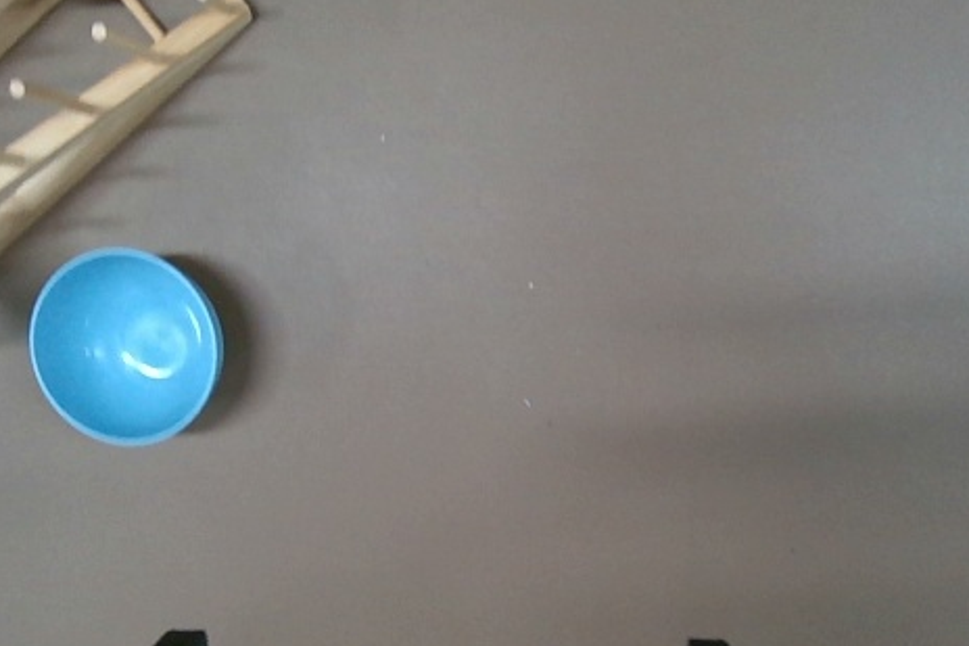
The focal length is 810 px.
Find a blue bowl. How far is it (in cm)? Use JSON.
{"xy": [124, 331], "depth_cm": 58.5}
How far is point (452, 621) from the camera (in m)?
0.621
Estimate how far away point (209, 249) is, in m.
0.595
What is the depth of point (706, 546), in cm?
60.3
